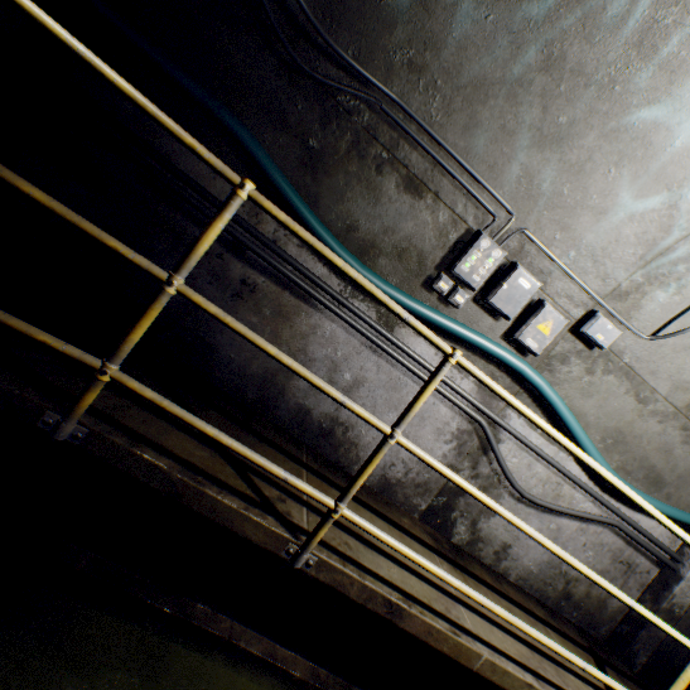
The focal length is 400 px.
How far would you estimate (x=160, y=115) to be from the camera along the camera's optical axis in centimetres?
154

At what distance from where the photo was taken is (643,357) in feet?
11.4

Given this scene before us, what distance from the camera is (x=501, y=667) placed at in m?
2.30

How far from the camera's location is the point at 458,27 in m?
2.58

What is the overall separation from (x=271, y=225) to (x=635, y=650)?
5.21 metres

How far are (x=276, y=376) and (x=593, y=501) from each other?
10.6 feet

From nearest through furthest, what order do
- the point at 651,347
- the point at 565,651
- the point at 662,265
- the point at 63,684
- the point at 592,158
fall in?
1. the point at 63,684
2. the point at 565,651
3. the point at 592,158
4. the point at 662,265
5. the point at 651,347

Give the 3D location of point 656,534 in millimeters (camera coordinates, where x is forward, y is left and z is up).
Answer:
(3919, -3130, -1895)

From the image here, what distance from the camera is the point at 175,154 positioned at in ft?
9.11

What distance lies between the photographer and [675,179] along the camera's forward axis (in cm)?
273

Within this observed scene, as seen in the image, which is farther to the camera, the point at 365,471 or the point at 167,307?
the point at 167,307

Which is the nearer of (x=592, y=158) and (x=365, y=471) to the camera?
(x=365, y=471)

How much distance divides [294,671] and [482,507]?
212 centimetres

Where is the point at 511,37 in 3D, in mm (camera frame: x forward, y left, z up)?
(2532, -1081, 1996)

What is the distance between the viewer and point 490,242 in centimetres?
310

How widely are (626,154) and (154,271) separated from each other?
3.14 m

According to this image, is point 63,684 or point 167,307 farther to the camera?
point 167,307

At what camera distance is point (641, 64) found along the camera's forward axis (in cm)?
240

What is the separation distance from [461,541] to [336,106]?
12.5 feet

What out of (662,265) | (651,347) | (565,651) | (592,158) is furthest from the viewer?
(651,347)

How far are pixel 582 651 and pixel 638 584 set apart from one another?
116 cm

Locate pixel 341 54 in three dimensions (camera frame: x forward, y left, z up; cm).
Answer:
(260, 2, 189)

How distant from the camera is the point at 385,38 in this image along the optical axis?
106 inches
